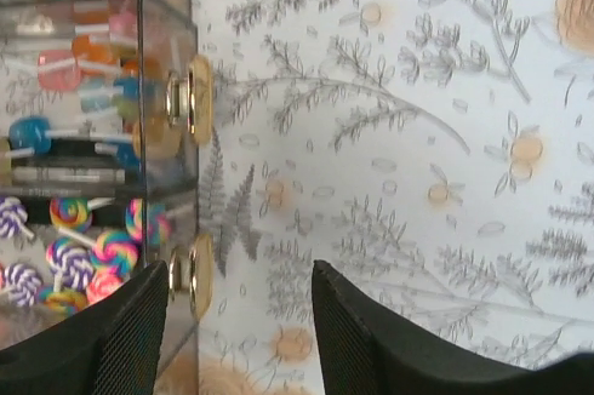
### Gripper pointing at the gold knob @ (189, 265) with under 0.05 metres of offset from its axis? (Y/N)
N

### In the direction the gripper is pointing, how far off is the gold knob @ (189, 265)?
0.050 metres

